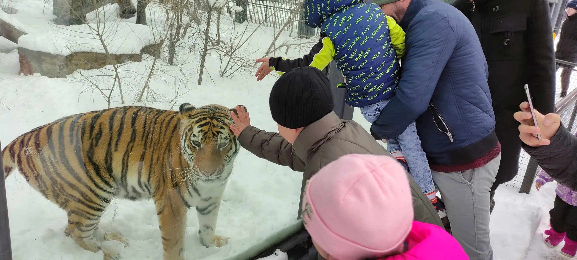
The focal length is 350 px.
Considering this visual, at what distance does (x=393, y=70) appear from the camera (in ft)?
6.02

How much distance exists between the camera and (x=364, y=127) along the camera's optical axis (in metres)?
3.43

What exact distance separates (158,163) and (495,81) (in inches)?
86.4

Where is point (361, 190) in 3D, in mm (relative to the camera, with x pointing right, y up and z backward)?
(183, -151, -884)

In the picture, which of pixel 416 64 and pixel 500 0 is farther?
pixel 500 0

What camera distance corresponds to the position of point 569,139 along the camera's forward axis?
1815 mm

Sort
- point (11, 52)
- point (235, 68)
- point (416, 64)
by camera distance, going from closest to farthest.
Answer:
1. point (11, 52)
2. point (416, 64)
3. point (235, 68)

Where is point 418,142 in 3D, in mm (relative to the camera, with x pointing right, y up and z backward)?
(735, -70, -1987)

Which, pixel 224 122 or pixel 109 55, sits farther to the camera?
pixel 224 122

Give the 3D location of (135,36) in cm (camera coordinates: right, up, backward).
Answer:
(-70, 43, -160)

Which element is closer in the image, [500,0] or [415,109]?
[415,109]

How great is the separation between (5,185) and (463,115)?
2.11 meters

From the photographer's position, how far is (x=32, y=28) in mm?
1358

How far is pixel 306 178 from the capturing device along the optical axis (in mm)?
1408

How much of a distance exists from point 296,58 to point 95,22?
0.94 m

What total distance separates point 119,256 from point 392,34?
1.81m

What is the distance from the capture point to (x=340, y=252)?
925mm

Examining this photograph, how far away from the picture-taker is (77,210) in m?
1.63

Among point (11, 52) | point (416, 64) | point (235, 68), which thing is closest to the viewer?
point (11, 52)

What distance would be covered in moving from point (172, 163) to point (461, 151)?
153 centimetres

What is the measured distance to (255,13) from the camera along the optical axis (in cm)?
202

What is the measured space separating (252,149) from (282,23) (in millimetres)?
805

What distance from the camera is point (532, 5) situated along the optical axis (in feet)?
6.91
